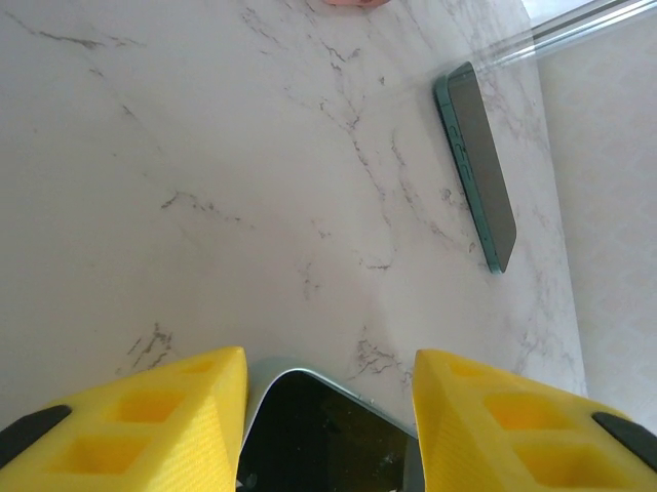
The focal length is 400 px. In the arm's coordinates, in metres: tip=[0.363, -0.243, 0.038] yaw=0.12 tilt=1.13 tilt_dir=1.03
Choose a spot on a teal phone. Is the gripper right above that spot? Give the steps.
Teal phone: pixel (477, 165)
Spot straight below the gripper: (277, 367)
Error right in the picture ≈ 0.179 m
Error up in the picture ≈ 0.131 m
Picture right, in the arm's axes = (cos(yaw), sin(yaw)) = (cos(0.12), sin(0.12)) = (0.993, 0.120)
Picture up, in the arm's axes = (-sin(yaw), cos(yaw)) = (-0.120, 0.993)
Move = error right × picture right + error up × picture up = 0.179 × (0.993, 0.120) + 0.131 × (-0.120, 0.993) = (0.162, 0.152) m
New position = tip + move = (0.363, -0.243) + (0.162, 0.152) = (0.525, -0.091) m
Length of the move = √(0.162² + 0.152²) = 0.222 m
Lined up (within 0.02 m)? 0.222 ≥ 0.02, so no
